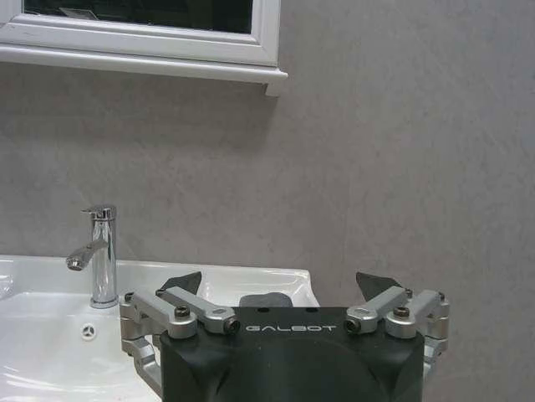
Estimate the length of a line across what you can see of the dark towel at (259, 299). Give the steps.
Actual span: about 9.4 cm
Edge pixels: (240, 299), (290, 299)
Span in the image = 290 - 240 = 50 px
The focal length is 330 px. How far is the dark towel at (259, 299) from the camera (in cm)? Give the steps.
Distance = focal length * actual span / span in the image = 330 * 9.4 / 50 = 62.0 cm
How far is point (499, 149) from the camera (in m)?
0.71
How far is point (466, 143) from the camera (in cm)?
71.0
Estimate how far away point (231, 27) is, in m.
0.58
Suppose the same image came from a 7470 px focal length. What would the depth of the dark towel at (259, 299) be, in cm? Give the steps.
Distance = focal length * actual span / span in the image = 7470 * 9.4 / 50 = 1404.4 cm
